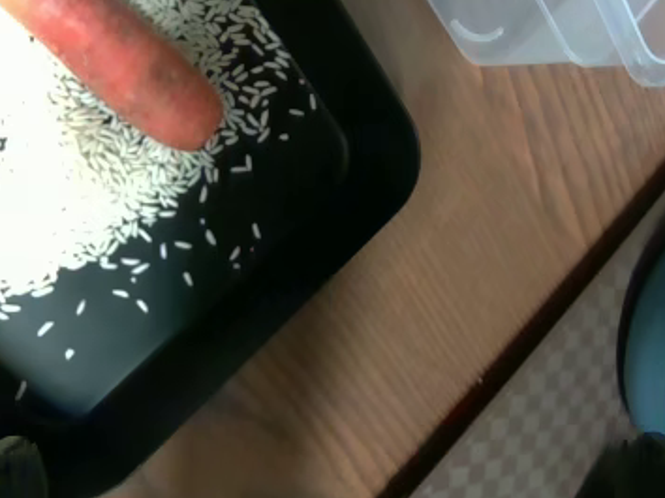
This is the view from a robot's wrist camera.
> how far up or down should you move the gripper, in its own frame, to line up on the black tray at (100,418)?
8 cm down.
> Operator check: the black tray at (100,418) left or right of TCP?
Left.
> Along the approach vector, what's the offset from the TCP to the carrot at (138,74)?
13 cm.
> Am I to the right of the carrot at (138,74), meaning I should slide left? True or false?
True.
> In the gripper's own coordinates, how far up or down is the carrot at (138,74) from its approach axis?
4 cm up.
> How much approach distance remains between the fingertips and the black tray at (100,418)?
11 cm.
